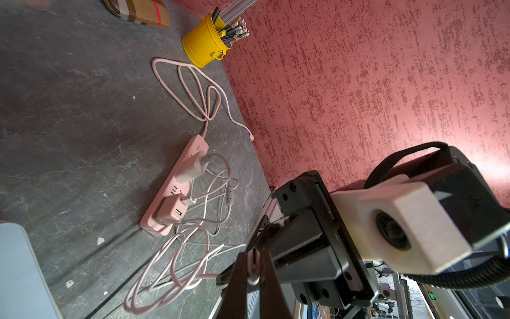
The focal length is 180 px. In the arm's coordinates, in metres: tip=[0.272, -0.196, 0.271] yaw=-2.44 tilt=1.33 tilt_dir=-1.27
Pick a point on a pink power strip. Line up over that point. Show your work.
Pink power strip: pixel (154, 227)
Spot straight below the gripper: (58, 281)
Gap right in the picture ≈ 0.077 m
Gap up in the picture ≈ 0.072 m
Picture right, in the arm's axes = (cos(yaw), sin(yaw)) = (cos(-2.44), sin(-2.44)) = (-0.764, -0.645)
Picture up, in the arm's axes = (-sin(yaw), cos(yaw)) = (0.645, -0.764)
Move = gap right × picture right + gap up × picture up = 0.077 × (-0.764, -0.645) + 0.072 × (0.645, -0.764) = (-0.012, -0.105) m
Target = tip + move = (0.272, -0.196) + (-0.012, -0.105) = (0.260, -0.301) m
Length of the move = √((-0.012)² + (-0.105)²) = 0.106 m
Already lined up (within 0.02 m)? 0.106 ≥ 0.02, so no
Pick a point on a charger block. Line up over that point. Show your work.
Charger block: pixel (172, 211)
Spot straight below the gripper: (58, 281)
Gap right in the picture ≈ 0.071 m
Gap up in the picture ≈ 0.085 m
Picture right, in the arm's axes = (cos(yaw), sin(yaw)) = (cos(-2.44), sin(-2.44)) = (-0.764, -0.645)
Picture up, in the arm's axes = (-sin(yaw), cos(yaw)) = (0.645, -0.764)
Move = gap right × picture right + gap up × picture up = 0.071 × (-0.764, -0.645) + 0.085 × (0.645, -0.764) = (0.001, -0.111) m
Target = tip + move = (0.272, -0.196) + (0.001, -0.111) = (0.273, -0.307) m
Length of the move = √(0.001² + (-0.111)²) = 0.111 m
Already lined up (within 0.02 m)? 0.111 ≥ 0.02, so no
